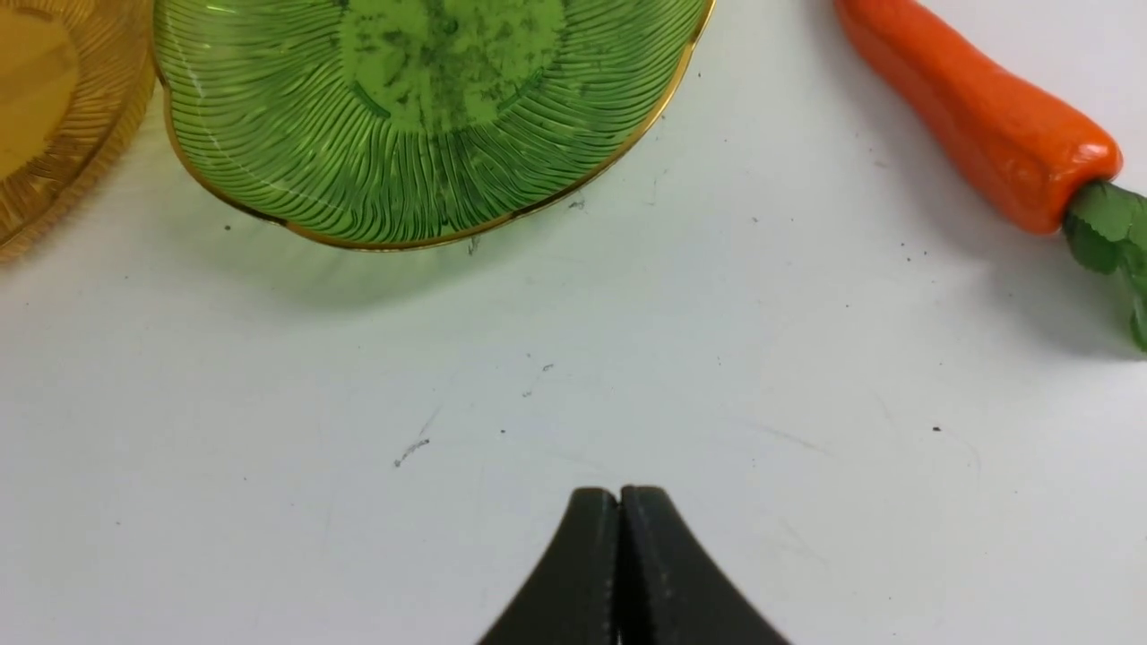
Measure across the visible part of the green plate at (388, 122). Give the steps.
Real size ≈ 20.1 cm
Edge pixels: (168, 124), (650, 124)
Size in pixels = 650 − 168 = 482 px
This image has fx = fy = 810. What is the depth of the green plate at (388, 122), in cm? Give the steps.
Depth = focal length × real size / size in pixels = 810 × 20.1 / 482 = 33.8 cm
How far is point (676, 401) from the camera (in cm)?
31.0
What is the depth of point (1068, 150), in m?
0.269
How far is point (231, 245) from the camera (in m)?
0.366
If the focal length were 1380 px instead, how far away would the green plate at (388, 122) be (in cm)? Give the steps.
Depth = focal length × real size / size in pixels = 1380 × 20.1 / 482 = 57.5 cm
